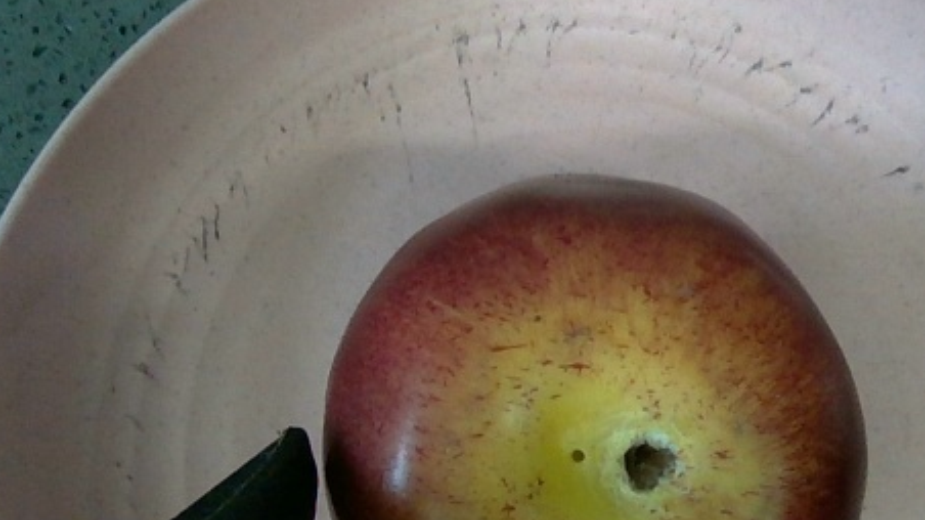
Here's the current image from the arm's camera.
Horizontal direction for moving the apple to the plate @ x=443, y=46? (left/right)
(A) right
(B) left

B

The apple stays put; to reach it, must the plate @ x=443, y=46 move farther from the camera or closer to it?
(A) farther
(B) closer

B

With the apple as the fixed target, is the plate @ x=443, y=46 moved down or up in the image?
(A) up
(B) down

B

